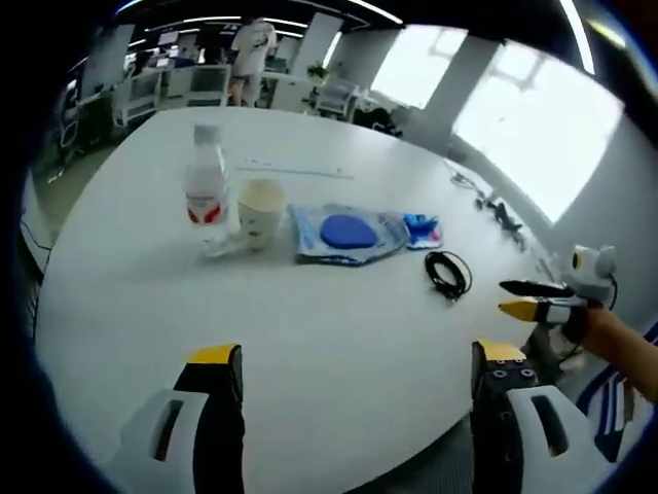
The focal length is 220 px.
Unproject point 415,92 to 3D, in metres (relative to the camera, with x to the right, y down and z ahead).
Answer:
(1.039, -2.542, 2.638)

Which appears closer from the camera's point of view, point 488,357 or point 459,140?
point 488,357

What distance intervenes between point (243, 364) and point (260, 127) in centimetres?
71.4

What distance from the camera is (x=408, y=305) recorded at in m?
0.334

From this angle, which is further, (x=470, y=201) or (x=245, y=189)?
(x=470, y=201)

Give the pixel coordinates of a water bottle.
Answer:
[207,182]

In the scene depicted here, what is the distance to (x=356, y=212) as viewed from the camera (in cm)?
42.4

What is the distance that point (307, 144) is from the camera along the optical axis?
24.14 inches

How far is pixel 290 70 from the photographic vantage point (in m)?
3.322

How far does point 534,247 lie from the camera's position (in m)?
0.988

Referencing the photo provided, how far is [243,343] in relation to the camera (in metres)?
0.207

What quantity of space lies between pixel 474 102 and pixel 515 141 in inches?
29.47

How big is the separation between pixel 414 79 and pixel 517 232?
3.184m

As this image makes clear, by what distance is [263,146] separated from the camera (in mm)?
513

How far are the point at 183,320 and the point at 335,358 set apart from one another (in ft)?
0.616

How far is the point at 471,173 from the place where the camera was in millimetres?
1494

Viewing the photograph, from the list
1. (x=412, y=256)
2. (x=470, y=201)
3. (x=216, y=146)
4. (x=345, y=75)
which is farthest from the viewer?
(x=345, y=75)

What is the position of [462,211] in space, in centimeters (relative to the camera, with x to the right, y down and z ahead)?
(41.8, -15.7, 72.9)
